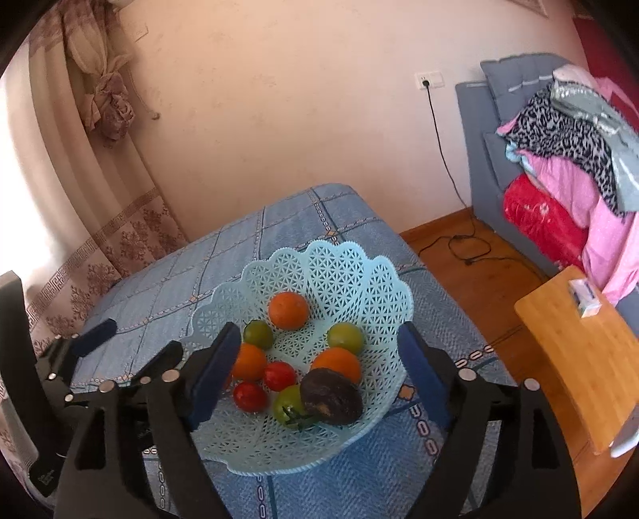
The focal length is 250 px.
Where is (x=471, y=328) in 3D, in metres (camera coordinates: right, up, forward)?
(0.133, -0.057, 0.175)

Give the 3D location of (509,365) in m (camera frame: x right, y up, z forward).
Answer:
(0.735, -0.393, 0.655)

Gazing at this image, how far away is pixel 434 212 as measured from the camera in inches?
54.05

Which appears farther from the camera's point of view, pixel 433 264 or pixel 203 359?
pixel 433 264

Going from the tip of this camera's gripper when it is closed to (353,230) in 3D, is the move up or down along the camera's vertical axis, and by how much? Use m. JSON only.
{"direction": "up", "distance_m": 0.082}

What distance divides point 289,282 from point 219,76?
1.135 metres

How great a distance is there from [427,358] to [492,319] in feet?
3.511

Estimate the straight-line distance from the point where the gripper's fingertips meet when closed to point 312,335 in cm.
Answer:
10.2

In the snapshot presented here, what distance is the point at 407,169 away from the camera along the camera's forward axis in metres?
1.207

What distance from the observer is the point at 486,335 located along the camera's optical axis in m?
0.799

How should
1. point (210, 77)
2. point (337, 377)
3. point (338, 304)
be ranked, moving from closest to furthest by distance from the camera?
point (337, 377) < point (338, 304) < point (210, 77)

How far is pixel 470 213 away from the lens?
4.537 ft

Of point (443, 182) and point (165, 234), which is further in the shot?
point (443, 182)

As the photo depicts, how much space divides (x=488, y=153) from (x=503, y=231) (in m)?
0.459

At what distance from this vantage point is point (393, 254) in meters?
0.286

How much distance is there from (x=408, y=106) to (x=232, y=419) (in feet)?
4.508

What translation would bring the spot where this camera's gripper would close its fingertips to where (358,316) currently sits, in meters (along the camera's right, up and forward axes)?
(0.036, -0.012, 0.084)

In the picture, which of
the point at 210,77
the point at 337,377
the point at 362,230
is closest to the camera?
the point at 337,377

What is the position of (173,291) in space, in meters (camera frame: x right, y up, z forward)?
(-0.274, -0.057, 0.414)

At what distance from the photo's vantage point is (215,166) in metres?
1.076

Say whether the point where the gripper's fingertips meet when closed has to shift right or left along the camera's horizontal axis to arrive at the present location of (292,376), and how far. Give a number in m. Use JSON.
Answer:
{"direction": "left", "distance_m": 0.020}

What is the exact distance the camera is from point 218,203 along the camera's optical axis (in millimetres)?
1182

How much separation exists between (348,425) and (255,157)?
118.0 centimetres

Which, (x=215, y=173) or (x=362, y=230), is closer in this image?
(x=362, y=230)

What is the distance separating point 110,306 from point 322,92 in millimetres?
1183

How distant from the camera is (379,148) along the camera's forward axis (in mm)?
1133

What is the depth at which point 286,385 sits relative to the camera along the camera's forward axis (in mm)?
174
